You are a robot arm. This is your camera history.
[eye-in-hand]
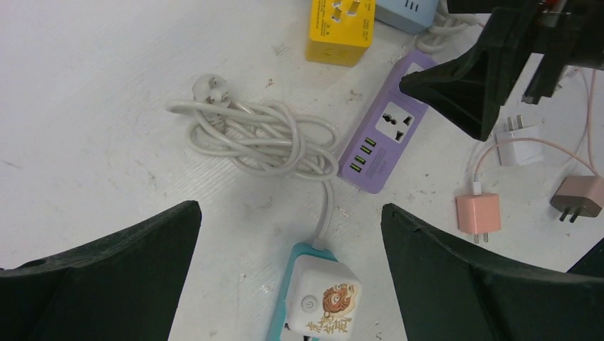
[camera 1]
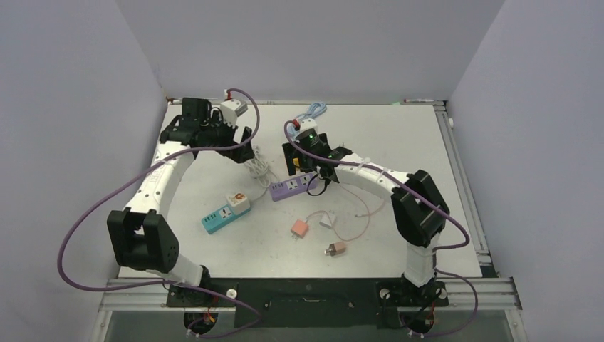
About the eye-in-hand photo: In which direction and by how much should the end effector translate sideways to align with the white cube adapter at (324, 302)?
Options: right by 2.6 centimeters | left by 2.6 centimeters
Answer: right by 2.6 centimeters
